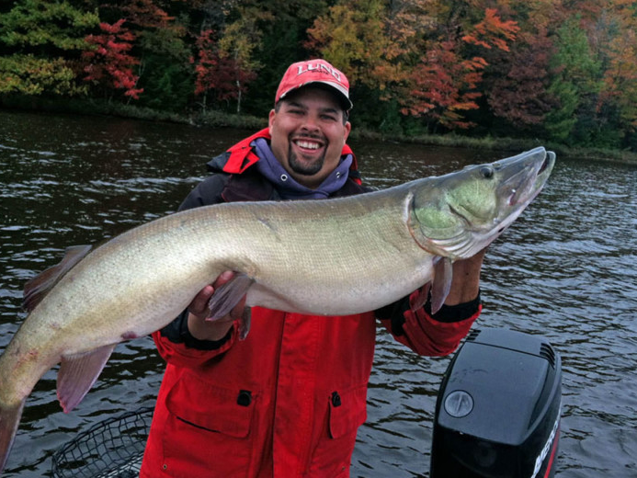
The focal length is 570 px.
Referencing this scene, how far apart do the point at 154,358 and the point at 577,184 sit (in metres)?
21.5

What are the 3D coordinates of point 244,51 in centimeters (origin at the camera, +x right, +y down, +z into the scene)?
(-405, -1030, 3120)

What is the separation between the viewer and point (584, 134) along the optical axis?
1680 inches

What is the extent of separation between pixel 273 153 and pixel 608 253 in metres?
11.4

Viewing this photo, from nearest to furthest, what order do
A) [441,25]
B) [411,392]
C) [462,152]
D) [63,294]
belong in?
[63,294]
[411,392]
[462,152]
[441,25]

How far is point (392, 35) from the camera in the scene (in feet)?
120

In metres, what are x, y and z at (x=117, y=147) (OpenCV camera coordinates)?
(-6.29, -2.86, 17.64)

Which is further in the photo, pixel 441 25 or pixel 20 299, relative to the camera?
pixel 441 25

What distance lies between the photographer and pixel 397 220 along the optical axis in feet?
7.81

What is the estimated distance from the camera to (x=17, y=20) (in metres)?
26.4

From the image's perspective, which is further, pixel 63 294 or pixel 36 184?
pixel 36 184

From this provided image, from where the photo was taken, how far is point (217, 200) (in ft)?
8.90

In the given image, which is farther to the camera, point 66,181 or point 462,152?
point 462,152

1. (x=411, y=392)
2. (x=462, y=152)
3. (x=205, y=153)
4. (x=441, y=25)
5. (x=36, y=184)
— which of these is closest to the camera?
(x=411, y=392)

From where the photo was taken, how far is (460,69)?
128 feet

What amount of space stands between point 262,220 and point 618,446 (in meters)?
4.56

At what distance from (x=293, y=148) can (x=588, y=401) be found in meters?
4.71

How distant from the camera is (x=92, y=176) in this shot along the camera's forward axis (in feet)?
42.8

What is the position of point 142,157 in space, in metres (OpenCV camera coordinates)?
(-5.18, -2.39, 16.58)

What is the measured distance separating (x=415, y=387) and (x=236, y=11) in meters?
31.7

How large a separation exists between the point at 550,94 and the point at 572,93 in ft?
6.13

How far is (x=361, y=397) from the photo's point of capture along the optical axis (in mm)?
2630

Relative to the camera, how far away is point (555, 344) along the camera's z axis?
7.07 metres
